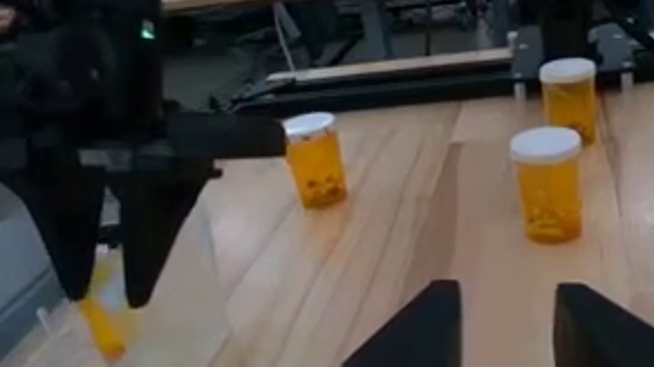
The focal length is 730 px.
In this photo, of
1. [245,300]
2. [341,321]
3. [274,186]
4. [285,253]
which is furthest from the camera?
[274,186]

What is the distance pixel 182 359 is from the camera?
0.427 metres

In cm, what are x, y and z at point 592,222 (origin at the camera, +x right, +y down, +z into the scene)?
(18.0, 2.7, 47.2)

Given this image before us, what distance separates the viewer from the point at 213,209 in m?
0.625

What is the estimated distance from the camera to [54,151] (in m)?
0.379

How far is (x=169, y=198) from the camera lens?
1.207 ft

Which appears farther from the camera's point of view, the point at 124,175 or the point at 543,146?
the point at 543,146

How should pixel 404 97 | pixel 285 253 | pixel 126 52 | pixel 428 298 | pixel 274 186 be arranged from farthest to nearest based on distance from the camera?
pixel 404 97, pixel 274 186, pixel 285 253, pixel 126 52, pixel 428 298

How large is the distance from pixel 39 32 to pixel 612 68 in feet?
1.799

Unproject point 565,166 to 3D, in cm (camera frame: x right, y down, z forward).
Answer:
(14.9, -1.1, 43.5)

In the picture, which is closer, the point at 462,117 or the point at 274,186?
the point at 274,186

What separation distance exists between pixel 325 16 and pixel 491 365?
10.314ft

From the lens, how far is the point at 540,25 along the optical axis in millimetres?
713

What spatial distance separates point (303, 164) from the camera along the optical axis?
1.893 ft

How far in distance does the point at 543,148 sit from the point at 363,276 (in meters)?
0.141

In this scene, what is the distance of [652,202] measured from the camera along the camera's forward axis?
479 mm

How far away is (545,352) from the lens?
0.364 metres

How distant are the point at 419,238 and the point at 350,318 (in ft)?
0.320

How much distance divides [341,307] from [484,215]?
0.136 meters

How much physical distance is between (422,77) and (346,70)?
0.110 metres

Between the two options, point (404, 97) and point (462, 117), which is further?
point (404, 97)

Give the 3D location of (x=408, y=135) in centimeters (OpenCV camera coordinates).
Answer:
(8.0, -4.6, 69.5)

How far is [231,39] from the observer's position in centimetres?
419.7
